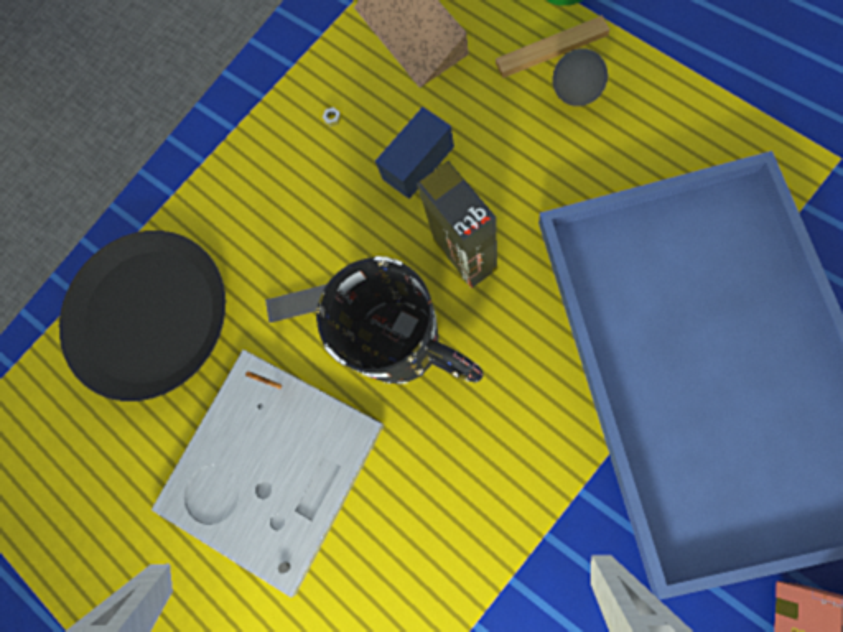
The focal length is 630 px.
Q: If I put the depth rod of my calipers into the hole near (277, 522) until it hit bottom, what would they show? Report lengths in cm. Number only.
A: 0.4
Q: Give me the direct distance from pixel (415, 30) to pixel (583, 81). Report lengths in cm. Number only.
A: 15.5
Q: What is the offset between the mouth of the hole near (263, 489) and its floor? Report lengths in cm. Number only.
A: 0.6
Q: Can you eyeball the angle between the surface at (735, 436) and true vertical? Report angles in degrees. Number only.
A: 90
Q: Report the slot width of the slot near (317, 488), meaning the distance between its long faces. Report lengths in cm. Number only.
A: 1.5
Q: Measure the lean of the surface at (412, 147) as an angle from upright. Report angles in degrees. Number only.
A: 90
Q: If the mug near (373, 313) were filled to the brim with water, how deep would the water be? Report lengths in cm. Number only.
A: 8.8
